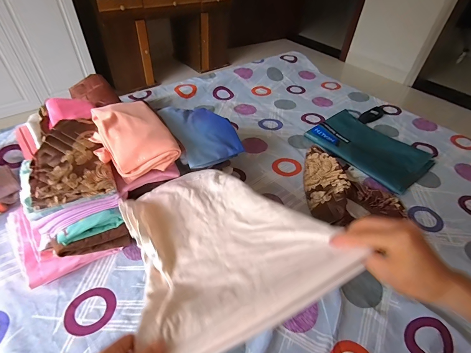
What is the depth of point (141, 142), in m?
0.572
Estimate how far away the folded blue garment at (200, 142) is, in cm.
73.1
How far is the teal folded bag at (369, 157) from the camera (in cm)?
94.5
